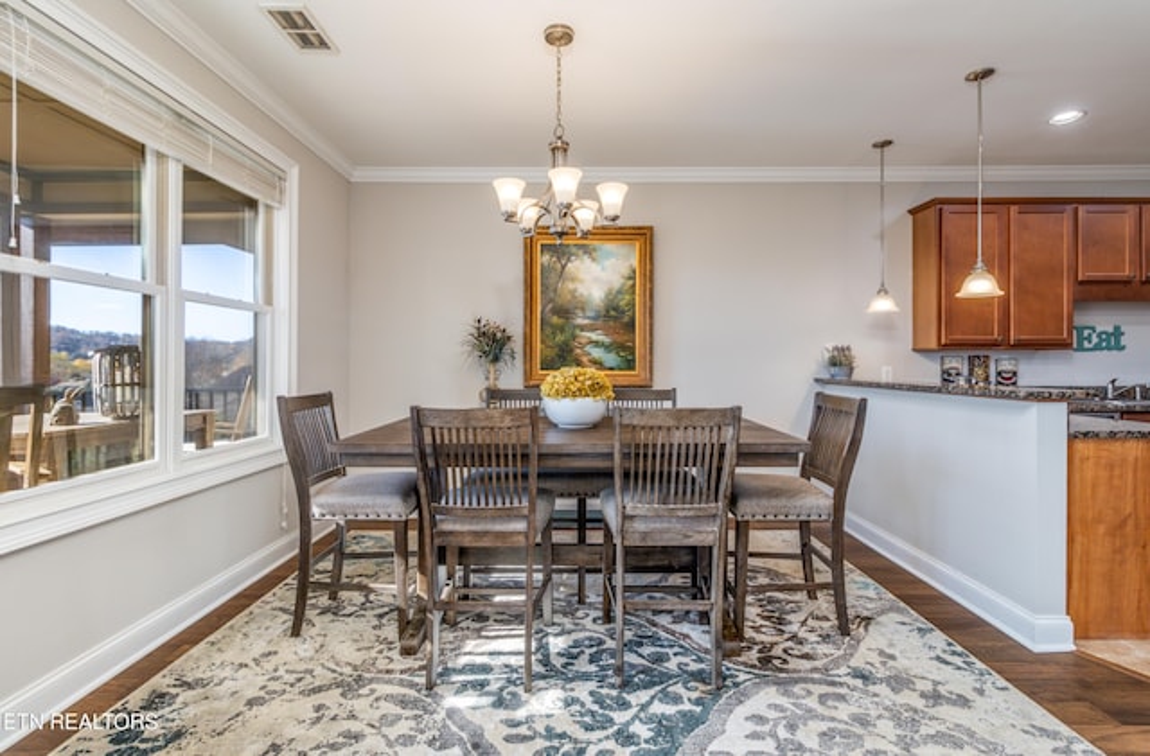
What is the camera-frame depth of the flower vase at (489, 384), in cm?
428.9
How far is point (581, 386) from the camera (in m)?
2.607
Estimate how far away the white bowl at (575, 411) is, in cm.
261.1
